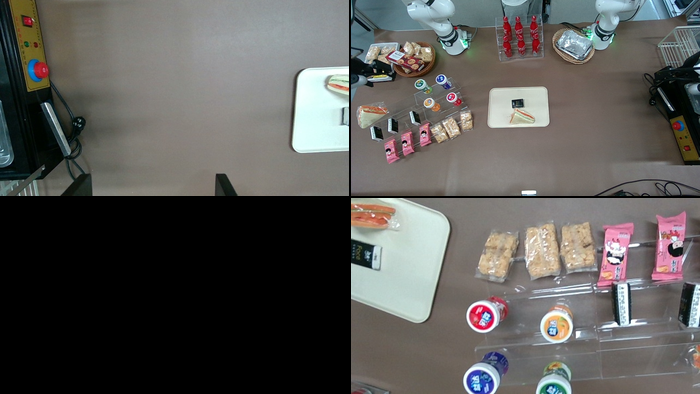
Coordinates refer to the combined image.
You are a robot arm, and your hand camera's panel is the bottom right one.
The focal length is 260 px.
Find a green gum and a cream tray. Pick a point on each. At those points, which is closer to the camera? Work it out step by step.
Green gum: at (554, 392), depth ~ 39.7 cm
Cream tray: at (400, 276), depth ~ 61.3 cm
Comparison: 39.7 < 61.3
Closer: green gum
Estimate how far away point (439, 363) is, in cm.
65.8
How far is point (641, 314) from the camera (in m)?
0.58
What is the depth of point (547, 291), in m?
0.59
